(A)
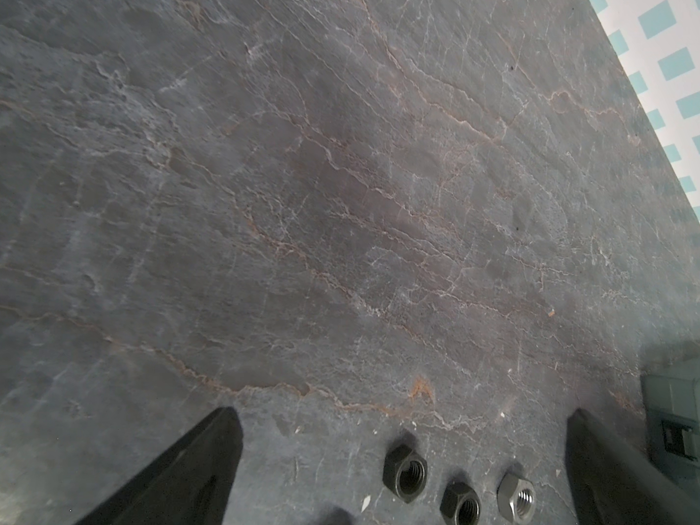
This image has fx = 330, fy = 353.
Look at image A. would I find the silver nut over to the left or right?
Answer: right
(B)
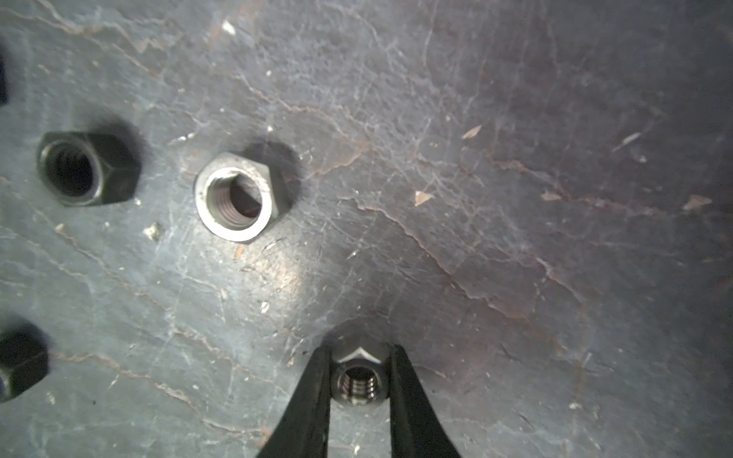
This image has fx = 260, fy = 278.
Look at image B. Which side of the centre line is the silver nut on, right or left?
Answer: left
